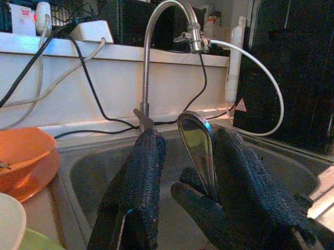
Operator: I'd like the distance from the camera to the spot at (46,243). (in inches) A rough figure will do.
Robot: 9 inches
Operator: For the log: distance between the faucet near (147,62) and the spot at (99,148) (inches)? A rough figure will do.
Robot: 10 inches
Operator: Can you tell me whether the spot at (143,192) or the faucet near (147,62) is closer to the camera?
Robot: The spot at (143,192)
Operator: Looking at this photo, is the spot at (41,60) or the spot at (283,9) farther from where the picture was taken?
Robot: The spot at (283,9)
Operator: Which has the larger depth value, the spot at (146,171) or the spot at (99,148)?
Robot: The spot at (99,148)
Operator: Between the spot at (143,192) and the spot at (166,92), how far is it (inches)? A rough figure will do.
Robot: 25 inches
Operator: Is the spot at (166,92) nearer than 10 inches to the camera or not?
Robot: No
